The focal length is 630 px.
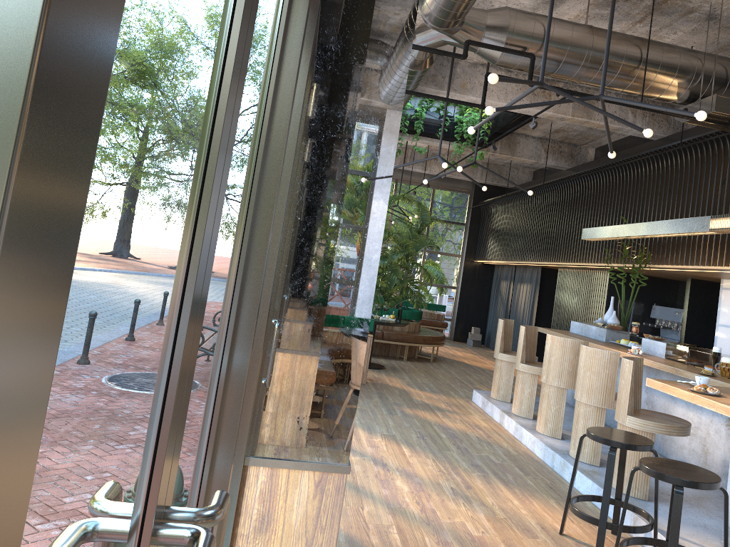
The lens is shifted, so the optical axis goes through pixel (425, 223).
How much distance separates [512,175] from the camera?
1555cm

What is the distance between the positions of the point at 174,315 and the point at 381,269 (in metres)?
11.3

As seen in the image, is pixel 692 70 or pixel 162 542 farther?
pixel 692 70

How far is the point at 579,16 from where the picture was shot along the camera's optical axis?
21.9ft

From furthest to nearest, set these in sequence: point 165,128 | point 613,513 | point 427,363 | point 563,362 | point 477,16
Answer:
point 427,363
point 563,362
point 477,16
point 613,513
point 165,128

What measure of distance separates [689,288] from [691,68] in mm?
4190

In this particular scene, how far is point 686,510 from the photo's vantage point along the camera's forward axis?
449 centimetres

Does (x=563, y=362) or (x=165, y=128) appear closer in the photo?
(x=165, y=128)

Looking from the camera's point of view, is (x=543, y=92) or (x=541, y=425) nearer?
(x=541, y=425)

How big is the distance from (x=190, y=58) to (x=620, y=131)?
907 centimetres

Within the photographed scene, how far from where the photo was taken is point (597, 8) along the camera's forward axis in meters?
6.41

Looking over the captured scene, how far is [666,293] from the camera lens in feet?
33.4

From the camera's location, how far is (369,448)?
5394mm

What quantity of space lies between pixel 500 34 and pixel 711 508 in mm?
4124

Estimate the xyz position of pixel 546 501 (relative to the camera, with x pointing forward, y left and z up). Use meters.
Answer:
(4.70, -0.90, -2.07)

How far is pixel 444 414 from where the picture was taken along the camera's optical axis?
717cm

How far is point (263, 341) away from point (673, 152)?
665cm

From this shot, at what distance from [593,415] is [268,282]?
12.9 feet

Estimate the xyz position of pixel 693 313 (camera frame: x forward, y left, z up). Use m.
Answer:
(9.04, -3.84, -1.29)

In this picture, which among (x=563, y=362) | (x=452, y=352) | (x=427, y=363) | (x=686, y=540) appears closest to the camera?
(x=686, y=540)

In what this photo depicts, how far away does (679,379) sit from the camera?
600 centimetres

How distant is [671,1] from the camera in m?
6.05

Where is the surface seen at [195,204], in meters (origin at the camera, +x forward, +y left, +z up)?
(0.82, 0.30, 0.02)
